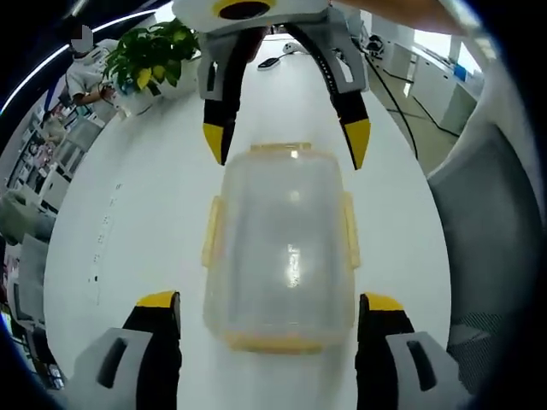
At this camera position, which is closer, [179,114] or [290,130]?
[290,130]

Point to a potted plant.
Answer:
(154, 52)

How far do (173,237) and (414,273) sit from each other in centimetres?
32.1

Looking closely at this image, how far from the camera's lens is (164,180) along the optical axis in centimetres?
27.9

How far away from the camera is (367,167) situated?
23.4 cm

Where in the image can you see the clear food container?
(280, 248)

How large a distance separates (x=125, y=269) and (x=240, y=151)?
275mm

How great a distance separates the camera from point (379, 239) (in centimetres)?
18.6

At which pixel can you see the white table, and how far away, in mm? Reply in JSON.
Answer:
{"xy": [154, 196], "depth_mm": 266}

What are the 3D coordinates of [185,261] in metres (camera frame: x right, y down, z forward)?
(-0.109, 0.064, 0.206)

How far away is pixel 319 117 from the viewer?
0.980 ft

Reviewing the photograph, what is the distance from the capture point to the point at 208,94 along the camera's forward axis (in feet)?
0.372

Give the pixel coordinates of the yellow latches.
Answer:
[349, 231]

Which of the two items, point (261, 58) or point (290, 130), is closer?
point (290, 130)

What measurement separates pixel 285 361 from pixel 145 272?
0.218 meters

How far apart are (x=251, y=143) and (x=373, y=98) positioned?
1.076 feet

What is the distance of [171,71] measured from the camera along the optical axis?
317 millimetres

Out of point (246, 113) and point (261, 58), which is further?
point (261, 58)

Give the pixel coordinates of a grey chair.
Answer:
[491,239]

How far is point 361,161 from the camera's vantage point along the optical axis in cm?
12.7

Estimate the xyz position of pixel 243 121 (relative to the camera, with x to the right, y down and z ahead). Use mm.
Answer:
(-53, -175, 320)

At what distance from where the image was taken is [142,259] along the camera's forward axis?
0.215 m
